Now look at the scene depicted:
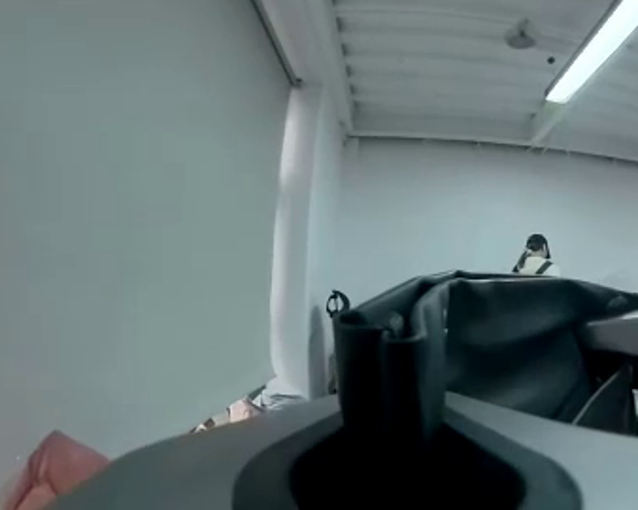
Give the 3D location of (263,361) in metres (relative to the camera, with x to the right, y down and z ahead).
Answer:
(-0.333, 0.607, 1.616)

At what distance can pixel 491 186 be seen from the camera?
2.48m

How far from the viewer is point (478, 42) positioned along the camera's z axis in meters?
1.50

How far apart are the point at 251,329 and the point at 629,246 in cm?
382.8

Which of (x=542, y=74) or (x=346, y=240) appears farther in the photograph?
(x=346, y=240)

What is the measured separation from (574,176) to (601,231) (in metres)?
0.69

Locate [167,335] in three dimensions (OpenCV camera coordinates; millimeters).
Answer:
(-525, 268, 946)

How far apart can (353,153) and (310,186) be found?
128.0 cm

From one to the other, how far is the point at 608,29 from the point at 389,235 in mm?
2322

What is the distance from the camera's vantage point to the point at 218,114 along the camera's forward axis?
1.15 meters

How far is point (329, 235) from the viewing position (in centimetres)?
233.7

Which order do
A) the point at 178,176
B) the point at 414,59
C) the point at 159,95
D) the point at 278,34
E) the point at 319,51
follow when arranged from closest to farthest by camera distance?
1. the point at 159,95
2. the point at 178,176
3. the point at 278,34
4. the point at 319,51
5. the point at 414,59

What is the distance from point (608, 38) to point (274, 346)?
2618 millimetres

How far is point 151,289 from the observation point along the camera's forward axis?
890mm

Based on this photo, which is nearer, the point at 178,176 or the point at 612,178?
the point at 178,176

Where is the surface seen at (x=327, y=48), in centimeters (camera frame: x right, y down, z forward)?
(-0.4, -134.7, 163.7)

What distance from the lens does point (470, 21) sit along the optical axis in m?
1.35

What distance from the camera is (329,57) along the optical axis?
1.74 metres

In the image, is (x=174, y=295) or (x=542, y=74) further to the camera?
(x=542, y=74)

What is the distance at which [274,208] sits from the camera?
1782mm

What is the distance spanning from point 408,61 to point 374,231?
1549mm

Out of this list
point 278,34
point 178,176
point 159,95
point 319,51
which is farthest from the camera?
point 319,51

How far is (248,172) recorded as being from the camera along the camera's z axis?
145.4 centimetres
